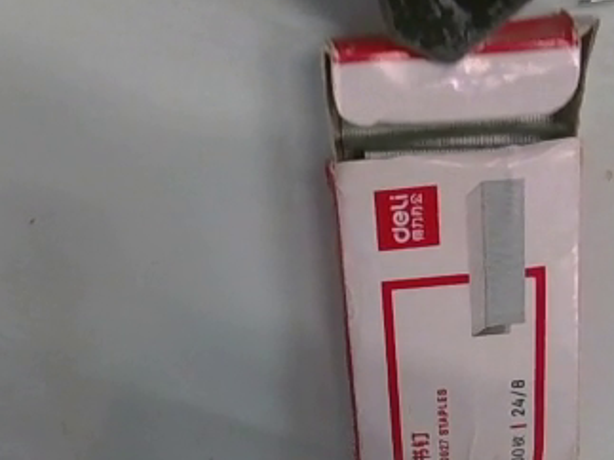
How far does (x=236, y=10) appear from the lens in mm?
121

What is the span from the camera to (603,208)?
130 mm

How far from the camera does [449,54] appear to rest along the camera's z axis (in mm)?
109

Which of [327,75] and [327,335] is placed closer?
[327,75]

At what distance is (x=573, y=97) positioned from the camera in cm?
11.7

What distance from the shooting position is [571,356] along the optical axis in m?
0.132

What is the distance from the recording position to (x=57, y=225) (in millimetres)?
133

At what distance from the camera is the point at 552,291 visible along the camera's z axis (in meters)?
0.126

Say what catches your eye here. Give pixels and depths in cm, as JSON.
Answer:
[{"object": "red-and-white staple box", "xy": [459, 329], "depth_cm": 12.7}]

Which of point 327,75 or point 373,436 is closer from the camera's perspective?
point 327,75

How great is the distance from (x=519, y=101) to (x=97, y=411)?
0.097m

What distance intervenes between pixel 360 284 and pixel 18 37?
6.9 cm

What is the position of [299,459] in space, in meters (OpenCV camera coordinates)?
(-0.002, 0.047, 0.148)

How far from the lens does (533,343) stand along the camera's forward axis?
0.129 m

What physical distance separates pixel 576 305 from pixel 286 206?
0.173 feet

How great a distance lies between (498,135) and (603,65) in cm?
2.2

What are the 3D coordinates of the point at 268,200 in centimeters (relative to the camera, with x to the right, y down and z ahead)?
(-0.7, -0.5, 13.1)
